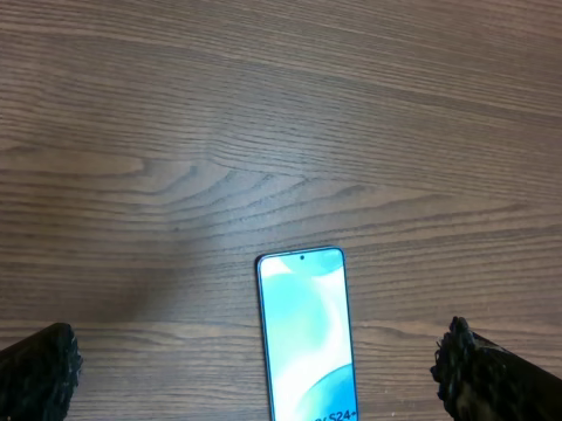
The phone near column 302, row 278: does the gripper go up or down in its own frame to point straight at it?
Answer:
Down
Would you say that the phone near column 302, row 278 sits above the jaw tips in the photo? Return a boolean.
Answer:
True
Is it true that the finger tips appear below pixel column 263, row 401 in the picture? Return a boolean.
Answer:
False
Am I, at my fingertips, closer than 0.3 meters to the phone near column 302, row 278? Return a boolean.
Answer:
True
